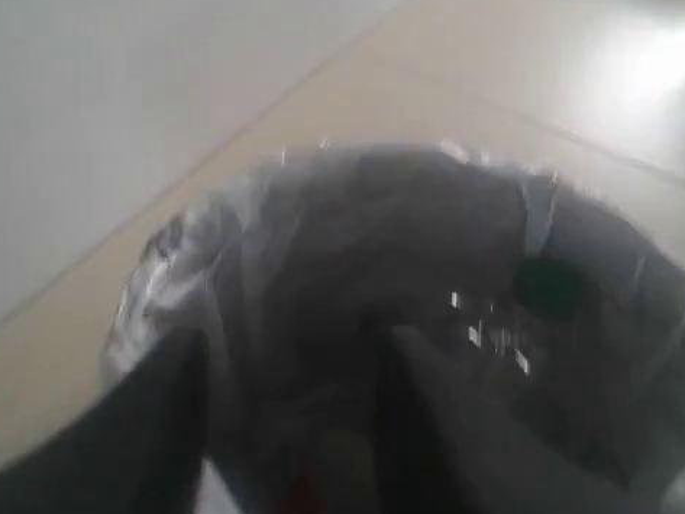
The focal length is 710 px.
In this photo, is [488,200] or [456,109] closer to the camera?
[488,200]

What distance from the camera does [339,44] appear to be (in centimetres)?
80.4

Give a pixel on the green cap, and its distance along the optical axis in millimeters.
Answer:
[549,284], 383 millimeters

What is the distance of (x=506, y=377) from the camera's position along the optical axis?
0.42 meters

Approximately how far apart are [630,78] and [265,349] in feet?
2.08

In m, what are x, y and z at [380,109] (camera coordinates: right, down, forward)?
(0.041, -0.160, 0.766)

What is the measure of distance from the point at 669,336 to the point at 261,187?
19.5 cm

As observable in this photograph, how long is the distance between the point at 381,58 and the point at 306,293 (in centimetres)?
49.5

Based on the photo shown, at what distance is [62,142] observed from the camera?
496 millimetres

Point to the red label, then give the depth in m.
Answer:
(301, 506), 0.439 m

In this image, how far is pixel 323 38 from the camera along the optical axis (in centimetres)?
76.1

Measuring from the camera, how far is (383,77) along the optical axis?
2.646 ft

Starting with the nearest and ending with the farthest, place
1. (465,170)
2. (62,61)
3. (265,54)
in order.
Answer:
(465,170), (62,61), (265,54)

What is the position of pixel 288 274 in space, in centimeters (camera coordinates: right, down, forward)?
(-2.9, 0.9, 38.6)

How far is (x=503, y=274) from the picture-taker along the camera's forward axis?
1.302 feet

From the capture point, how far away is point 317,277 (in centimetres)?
40.6

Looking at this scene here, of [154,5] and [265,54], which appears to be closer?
[154,5]

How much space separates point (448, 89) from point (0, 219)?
0.51 m

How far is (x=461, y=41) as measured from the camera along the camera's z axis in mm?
872
